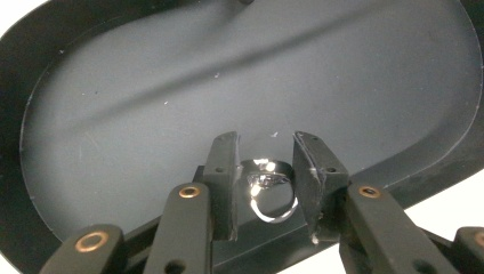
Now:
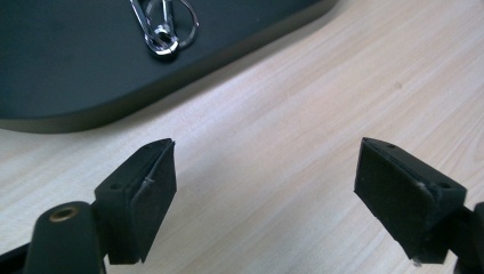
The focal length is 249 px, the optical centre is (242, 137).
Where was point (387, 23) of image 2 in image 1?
out of view
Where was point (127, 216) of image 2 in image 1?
on the gripper
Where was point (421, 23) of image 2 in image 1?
out of view
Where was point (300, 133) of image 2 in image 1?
out of view
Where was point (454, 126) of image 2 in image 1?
out of view
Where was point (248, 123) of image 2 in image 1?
out of view
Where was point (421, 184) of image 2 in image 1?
on the gripper
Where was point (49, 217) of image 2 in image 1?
on the gripper
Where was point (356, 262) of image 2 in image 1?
out of view
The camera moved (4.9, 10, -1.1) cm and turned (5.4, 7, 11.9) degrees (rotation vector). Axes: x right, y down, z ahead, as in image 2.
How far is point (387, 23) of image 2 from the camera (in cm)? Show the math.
Match in image 1: out of view, so can't triangulate
Estimated depth ≈ 20.2 cm
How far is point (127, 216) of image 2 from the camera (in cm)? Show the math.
Match in image 1: it moves with the camera, so can't triangulate
Estimated depth ≈ 6.3 cm
